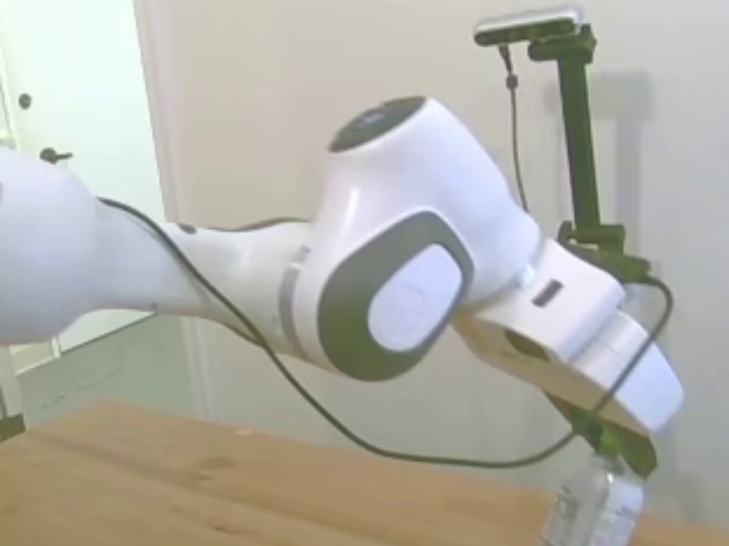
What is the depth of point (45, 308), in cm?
46.2
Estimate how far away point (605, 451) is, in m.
0.706
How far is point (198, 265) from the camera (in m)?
0.618
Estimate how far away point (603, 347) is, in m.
0.567
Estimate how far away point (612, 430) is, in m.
0.650
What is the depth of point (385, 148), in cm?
55.6
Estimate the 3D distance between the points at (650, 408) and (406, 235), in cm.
18.9
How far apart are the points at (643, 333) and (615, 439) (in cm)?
12.2
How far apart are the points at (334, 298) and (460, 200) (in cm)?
10.4
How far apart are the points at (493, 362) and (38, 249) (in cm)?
41.5
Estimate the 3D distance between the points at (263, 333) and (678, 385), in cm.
26.4
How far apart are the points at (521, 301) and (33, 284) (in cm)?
31.5
